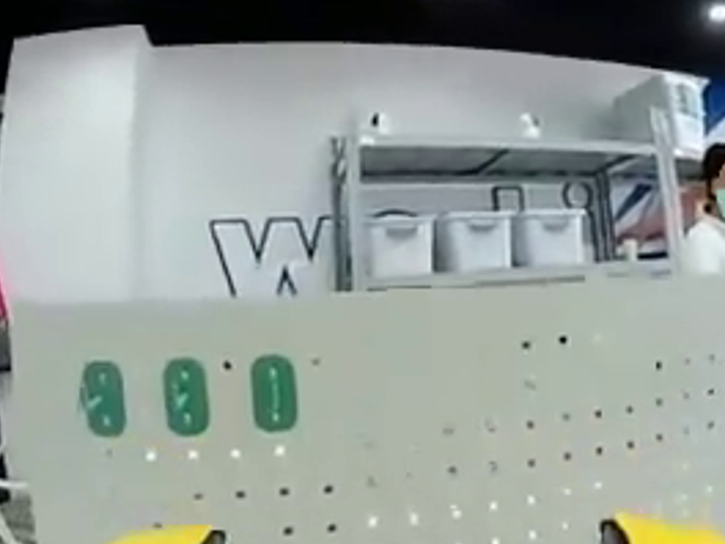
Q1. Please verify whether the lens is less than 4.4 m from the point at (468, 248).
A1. Yes

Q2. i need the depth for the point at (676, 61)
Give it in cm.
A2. 323.6

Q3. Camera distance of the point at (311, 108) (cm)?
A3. 286.6

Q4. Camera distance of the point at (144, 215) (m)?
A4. 2.636

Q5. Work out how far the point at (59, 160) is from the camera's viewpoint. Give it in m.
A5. 2.381

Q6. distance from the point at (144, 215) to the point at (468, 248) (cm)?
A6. 151.7

